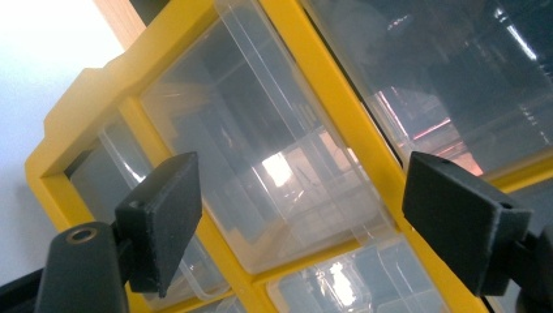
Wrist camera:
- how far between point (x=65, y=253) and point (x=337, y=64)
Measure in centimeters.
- 10cm.
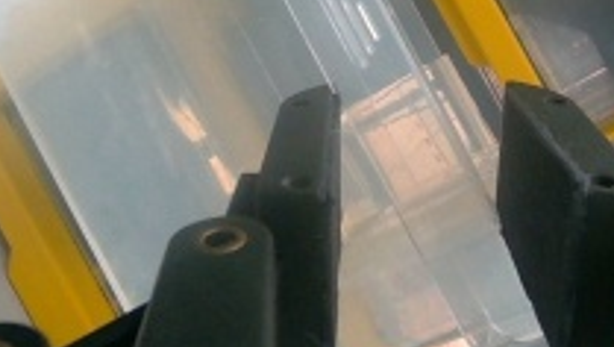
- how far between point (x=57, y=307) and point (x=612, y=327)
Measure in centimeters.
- 23cm.
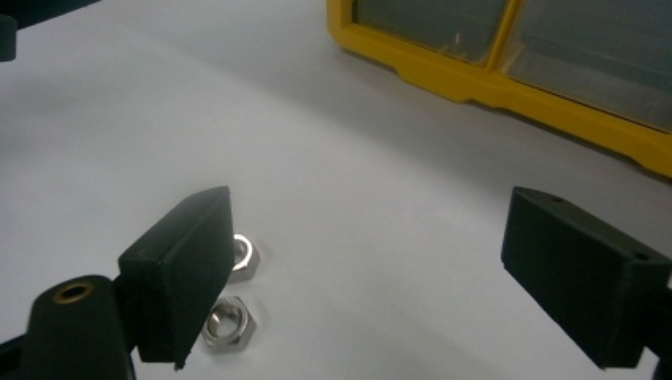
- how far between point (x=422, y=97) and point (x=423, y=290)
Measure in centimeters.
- 16cm.
